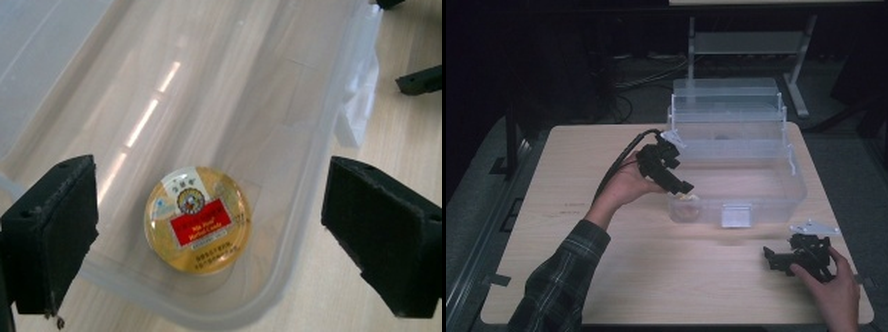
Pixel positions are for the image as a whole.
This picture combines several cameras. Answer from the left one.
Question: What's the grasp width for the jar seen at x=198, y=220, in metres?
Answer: Approximately 0.067 metres.

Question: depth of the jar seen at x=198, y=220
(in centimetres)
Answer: Approximately 20.7 centimetres.

